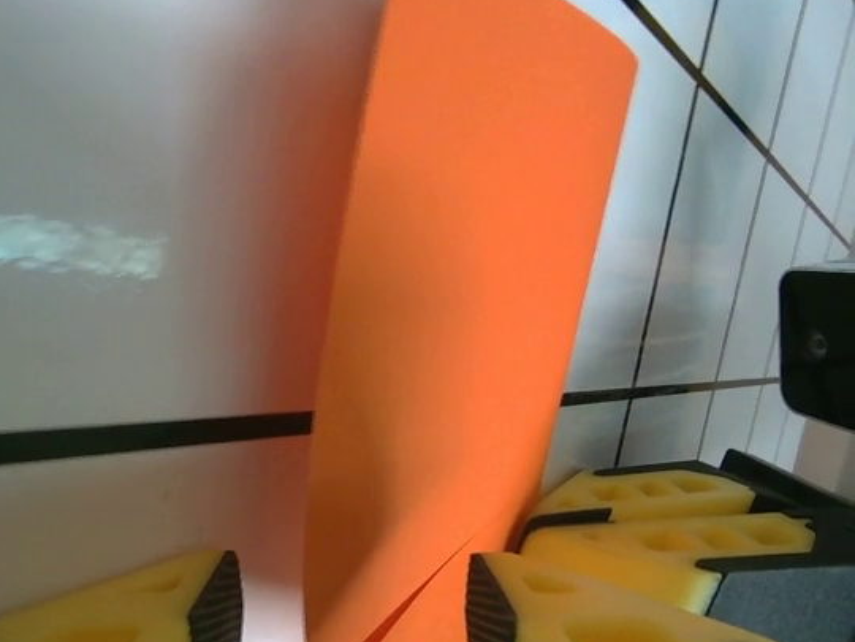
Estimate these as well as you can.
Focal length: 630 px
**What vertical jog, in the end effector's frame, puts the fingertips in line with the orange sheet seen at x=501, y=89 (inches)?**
up 2.6 in

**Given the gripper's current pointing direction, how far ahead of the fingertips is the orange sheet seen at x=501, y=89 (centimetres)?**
4.3 cm

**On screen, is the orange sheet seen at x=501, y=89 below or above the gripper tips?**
above

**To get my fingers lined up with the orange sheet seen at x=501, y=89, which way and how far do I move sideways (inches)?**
right 0.9 in

